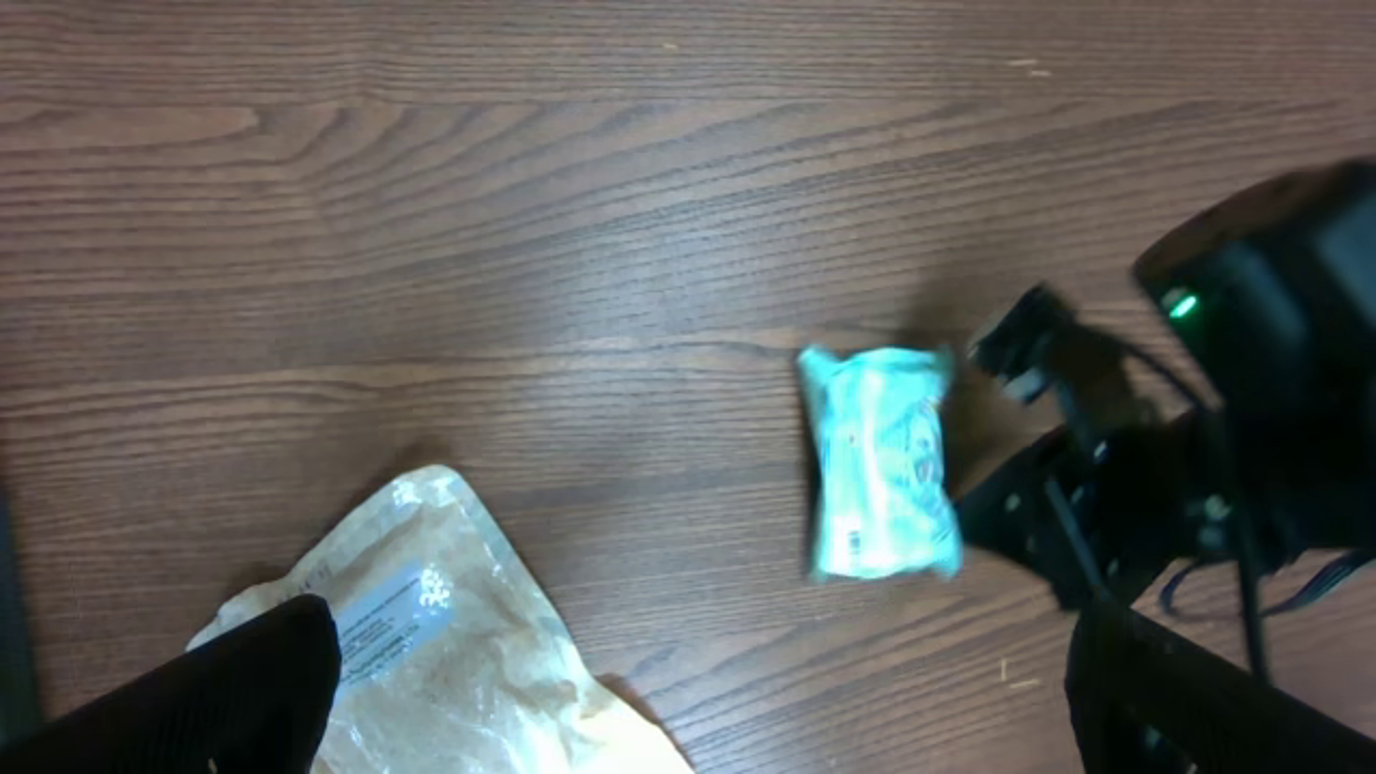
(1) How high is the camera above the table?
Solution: Roughly 36.2 cm.
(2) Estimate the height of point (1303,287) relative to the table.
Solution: Roughly 19.9 cm.
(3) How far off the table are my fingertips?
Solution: Roughly 27.0 cm.
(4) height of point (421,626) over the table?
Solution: Roughly 2.9 cm.
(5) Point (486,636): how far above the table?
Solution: Roughly 2.4 cm.
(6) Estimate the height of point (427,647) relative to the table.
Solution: Roughly 3.0 cm.
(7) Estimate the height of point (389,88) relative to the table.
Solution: Roughly 0.0 cm.
